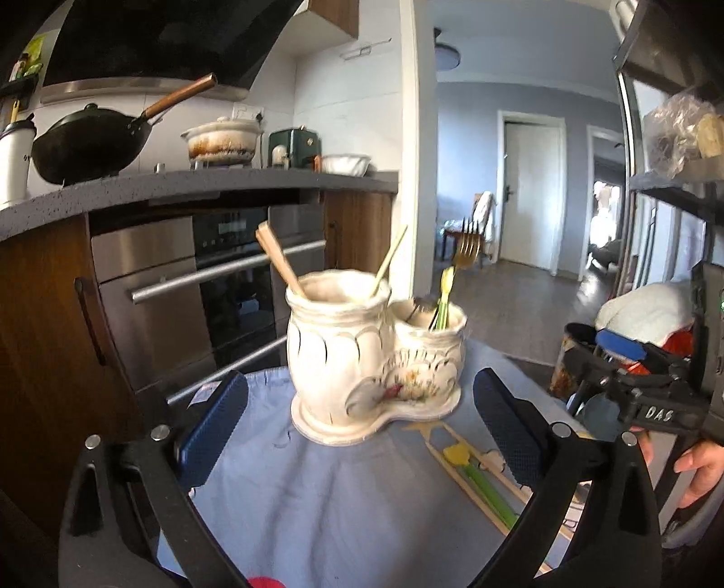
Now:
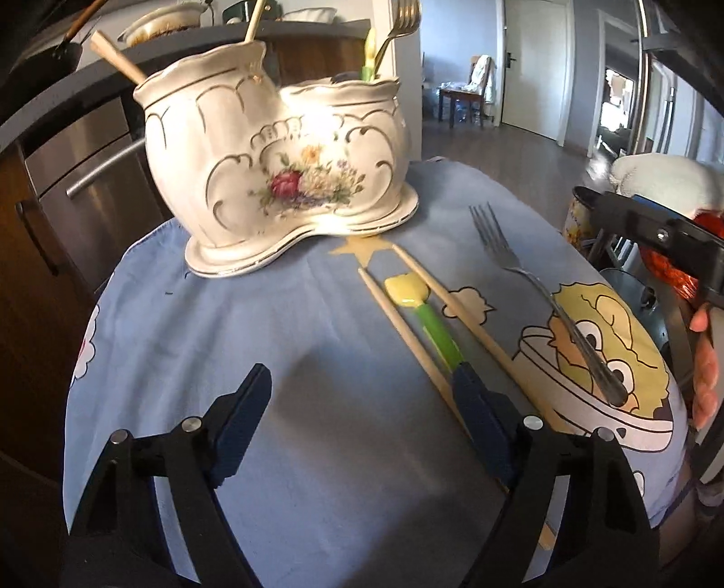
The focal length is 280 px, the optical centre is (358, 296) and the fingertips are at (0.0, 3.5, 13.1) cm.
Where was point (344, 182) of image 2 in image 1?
[427, 392]
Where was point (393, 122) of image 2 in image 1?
[459, 353]
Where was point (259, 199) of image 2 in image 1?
[376, 401]
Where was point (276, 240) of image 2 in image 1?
[372, 421]
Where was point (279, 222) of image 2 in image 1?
[378, 411]
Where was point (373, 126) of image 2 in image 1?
[451, 358]
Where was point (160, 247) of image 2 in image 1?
[252, 400]
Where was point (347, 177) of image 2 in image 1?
[429, 390]
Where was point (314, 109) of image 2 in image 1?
[418, 346]
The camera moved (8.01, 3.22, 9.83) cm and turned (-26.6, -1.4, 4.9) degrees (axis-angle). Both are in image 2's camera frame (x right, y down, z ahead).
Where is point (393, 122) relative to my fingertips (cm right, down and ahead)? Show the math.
In image 1: (459, 353)
Lens distortion: too large to triangulate
Estimated depth ≈ 14.1 cm
Right of the camera ≈ 2.0 cm
Down from the camera ≈ -10.3 cm
From the fingertips = (right, down, depth) − fingertips = (2.0, -10.3, 14.1) − (0.0, 3.5, 13.1) = (2.0, -13.8, 1.0) cm
Between the fingers? no
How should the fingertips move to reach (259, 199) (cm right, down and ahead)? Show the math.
In image 1: (376, 401)
Lens distortion: too large to triangulate
Estimated depth ≈ 14.5 cm
Right of the camera ≈ -5.6 cm
Down from the camera ≈ -5.5 cm
From the fingertips = (right, down, depth) − fingertips = (-5.6, -5.5, 14.5) − (0.0, 3.5, 13.1) = (-5.6, -9.0, 1.4) cm
Between the fingers? no
